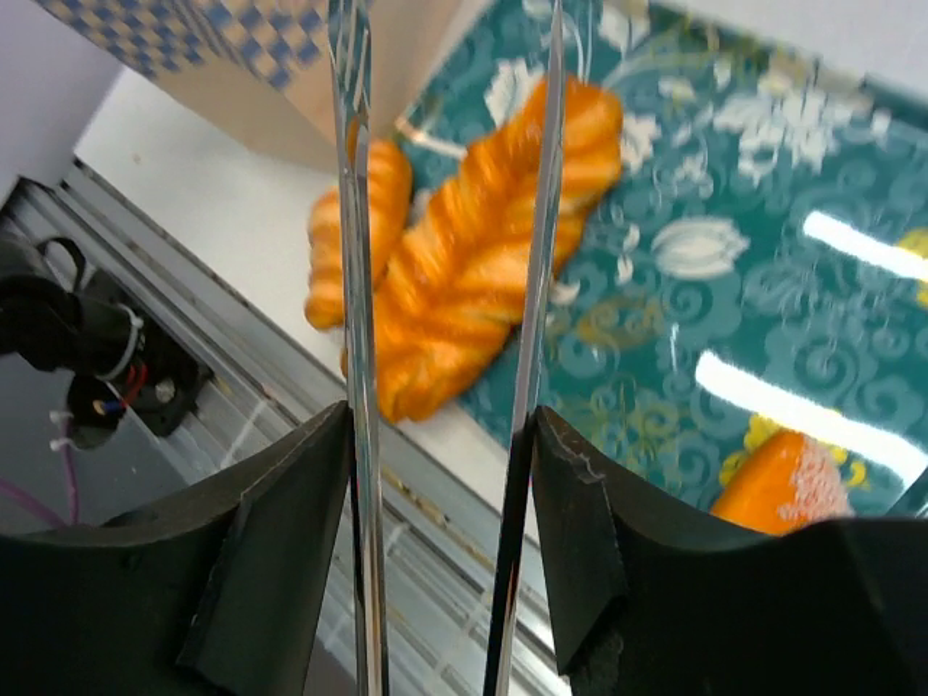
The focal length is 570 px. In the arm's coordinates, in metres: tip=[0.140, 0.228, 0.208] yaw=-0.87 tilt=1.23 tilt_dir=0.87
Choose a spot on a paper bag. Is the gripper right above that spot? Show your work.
Paper bag: at (242, 61)
Where the gripper would land: (597, 480)
Gap right in the picture: about -0.158 m
Gap up in the picture: about 0.227 m
Picture right, in the arm's axes = (cos(yaw), sin(yaw)) = (cos(-0.87), sin(-0.87)) = (0.645, -0.764)
Picture up, in the arm's axes = (-sin(yaw), cos(yaw)) = (0.764, 0.645)
Move = gap right * picture right + gap up * picture up = -0.158 * (0.645, -0.764) + 0.227 * (0.764, 0.645) = (0.072, 0.267) m
Target = tip + move = (0.140, 0.228) + (0.072, 0.267) = (0.212, 0.495) m
Length of the move = sqrt(0.072^2 + 0.267^2) = 0.277 m
Lined up (within 0.02 m)? 0.277 >= 0.02, so no
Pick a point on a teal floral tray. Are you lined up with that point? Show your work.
Teal floral tray: at (740, 297)
Where the gripper would land: (597, 480)
Gap right in the picture: about 0.082 m
Gap up in the picture: about 0.090 m
Picture right, in the arm's axes = (cos(yaw), sin(yaw)) = (cos(-0.87), sin(-0.87)) = (0.645, -0.764)
Picture up, in the arm's axes = (-sin(yaw), cos(yaw)) = (0.764, 0.645)
Move = gap right * picture right + gap up * picture up = 0.082 * (0.645, -0.764) + 0.090 * (0.764, 0.645) = (0.122, -0.005) m
Target = tip + move = (0.140, 0.228) + (0.122, -0.005) = (0.262, 0.223) m
Length of the move = sqrt(0.122^2 + (-0.005)^2) = 0.122 m
Lined up (within 0.02 m)? 0.122 >= 0.02, so no
